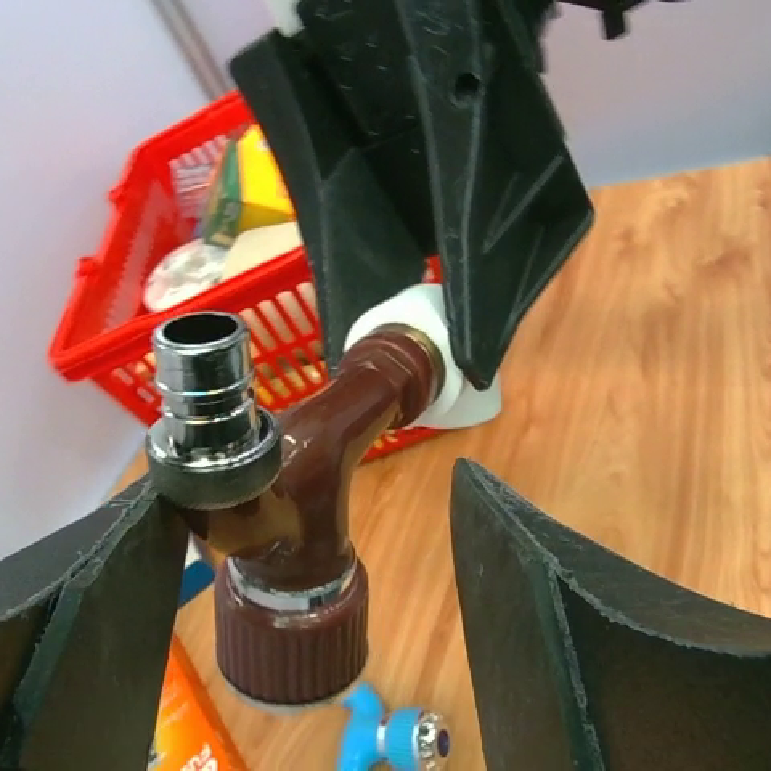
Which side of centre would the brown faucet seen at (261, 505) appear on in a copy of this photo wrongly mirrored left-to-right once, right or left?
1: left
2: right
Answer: 2
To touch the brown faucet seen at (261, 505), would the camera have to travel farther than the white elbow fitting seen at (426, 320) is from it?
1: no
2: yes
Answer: 1
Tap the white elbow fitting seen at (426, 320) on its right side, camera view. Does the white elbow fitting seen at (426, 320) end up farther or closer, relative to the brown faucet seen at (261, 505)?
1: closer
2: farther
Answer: 1
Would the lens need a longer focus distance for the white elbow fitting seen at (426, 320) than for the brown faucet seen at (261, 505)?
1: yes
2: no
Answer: 1
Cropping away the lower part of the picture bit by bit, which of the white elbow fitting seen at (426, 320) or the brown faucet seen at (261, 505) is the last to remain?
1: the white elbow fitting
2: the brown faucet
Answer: 1
